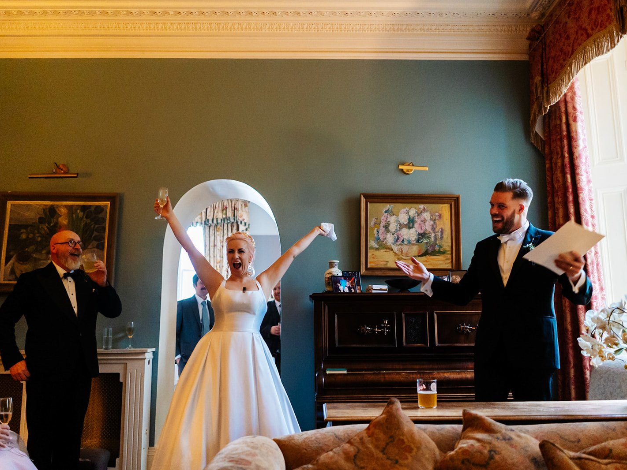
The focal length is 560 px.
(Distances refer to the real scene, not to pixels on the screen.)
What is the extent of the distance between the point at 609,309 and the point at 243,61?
3603mm

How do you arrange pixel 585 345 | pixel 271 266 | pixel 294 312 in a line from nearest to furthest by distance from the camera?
pixel 585 345 < pixel 271 266 < pixel 294 312

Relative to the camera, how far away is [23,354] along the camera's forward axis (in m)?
4.06

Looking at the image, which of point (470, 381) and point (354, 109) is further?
point (354, 109)

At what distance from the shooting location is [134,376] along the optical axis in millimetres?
4145

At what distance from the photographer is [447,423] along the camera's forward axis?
209 cm

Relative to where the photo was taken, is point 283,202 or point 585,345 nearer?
point 585,345

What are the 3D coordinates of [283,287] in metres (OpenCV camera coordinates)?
(-0.24, 0.42, 4.52)

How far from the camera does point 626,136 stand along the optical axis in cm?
412

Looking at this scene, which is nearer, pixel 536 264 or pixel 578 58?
pixel 536 264

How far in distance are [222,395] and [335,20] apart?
10.6 ft

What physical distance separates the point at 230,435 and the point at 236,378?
1.01 ft

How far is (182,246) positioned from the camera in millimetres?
3560

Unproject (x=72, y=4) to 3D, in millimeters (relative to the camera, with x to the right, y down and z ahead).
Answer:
(-2016, -1929, 4684)

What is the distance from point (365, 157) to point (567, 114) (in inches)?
63.6

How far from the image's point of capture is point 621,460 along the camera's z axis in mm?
1718

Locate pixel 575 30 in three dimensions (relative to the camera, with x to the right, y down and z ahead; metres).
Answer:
(1.92, -1.51, 4.09)

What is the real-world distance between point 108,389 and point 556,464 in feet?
11.9

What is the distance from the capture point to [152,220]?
459cm

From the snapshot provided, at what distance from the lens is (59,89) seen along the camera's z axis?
4.77m

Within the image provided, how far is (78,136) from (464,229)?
3322 millimetres

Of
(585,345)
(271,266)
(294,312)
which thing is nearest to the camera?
(585,345)

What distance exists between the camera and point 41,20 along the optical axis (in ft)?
15.7
